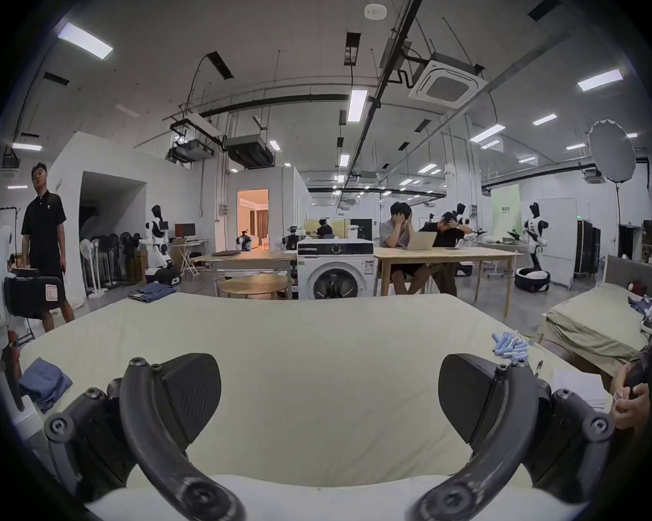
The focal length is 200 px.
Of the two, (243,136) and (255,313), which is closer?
(255,313)

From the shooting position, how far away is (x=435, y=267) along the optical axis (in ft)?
6.910

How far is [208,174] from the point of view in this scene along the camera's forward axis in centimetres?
531.9

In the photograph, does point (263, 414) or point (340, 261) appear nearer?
point (263, 414)

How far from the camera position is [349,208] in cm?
821.9

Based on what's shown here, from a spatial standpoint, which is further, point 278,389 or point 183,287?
point 183,287

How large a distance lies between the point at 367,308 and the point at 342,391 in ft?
1.821

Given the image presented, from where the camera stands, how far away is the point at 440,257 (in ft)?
4.840

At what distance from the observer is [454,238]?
2162mm

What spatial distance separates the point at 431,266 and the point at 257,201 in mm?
6100

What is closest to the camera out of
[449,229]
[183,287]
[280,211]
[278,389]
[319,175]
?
[278,389]

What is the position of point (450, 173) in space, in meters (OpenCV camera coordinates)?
(4.181, -2.922, 5.534)

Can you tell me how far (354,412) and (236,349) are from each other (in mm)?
409

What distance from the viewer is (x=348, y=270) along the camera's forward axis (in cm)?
151.6

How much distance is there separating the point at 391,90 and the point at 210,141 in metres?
5.659

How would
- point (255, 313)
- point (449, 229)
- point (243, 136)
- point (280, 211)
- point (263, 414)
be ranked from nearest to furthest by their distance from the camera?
1. point (263, 414)
2. point (255, 313)
3. point (449, 229)
4. point (243, 136)
5. point (280, 211)

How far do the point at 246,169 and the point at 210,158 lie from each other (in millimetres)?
1306

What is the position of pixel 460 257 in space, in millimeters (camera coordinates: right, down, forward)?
(1147, -20, 1472)

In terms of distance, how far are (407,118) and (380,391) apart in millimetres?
8170

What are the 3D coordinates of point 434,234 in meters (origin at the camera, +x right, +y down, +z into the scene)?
(1.071, -0.259, 1.797)

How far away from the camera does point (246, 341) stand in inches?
24.18

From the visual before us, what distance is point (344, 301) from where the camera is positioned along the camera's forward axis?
1052mm

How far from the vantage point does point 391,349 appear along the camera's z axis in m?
0.568
